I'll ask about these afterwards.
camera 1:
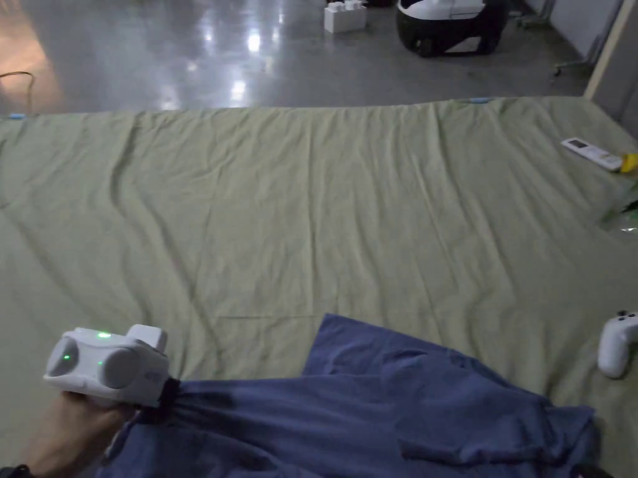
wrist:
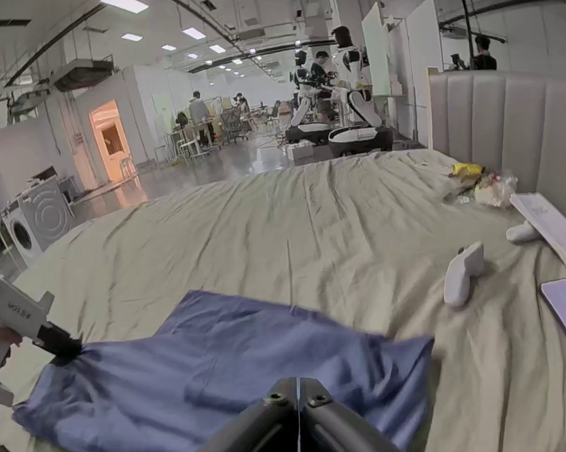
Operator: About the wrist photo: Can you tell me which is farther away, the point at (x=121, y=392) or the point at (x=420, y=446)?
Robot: The point at (x=121, y=392).
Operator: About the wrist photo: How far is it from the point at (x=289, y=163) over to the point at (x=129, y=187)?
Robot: 141.4 in.
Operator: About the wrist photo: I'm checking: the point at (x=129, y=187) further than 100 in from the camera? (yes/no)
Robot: Yes.
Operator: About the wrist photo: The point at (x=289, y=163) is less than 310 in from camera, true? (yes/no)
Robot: Yes.
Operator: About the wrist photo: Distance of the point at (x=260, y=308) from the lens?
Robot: 14.9 in.
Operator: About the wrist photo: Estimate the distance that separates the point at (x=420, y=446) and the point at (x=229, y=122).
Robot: 270.5 in.
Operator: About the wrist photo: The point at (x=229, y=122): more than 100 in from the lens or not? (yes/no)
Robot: Yes.
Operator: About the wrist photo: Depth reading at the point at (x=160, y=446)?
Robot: 7.6 in.
